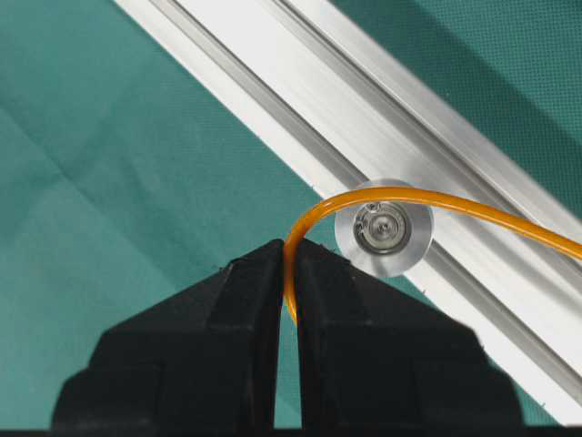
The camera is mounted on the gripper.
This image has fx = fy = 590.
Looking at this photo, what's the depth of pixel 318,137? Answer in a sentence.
Measured from the camera, pixel 318,137 is 9.5 inches away.

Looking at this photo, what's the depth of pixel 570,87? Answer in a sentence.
Measured from the camera, pixel 570,87 is 9.1 inches away.

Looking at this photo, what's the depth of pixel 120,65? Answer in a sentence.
Measured from the camera, pixel 120,65 is 11.4 inches away.

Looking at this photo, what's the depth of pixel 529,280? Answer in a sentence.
Measured from the camera, pixel 529,280 is 8.7 inches away.

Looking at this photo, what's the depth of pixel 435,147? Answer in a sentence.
Measured from the camera, pixel 435,147 is 8.9 inches away.

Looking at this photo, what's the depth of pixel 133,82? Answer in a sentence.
Measured from the camera, pixel 133,82 is 11.4 inches away.

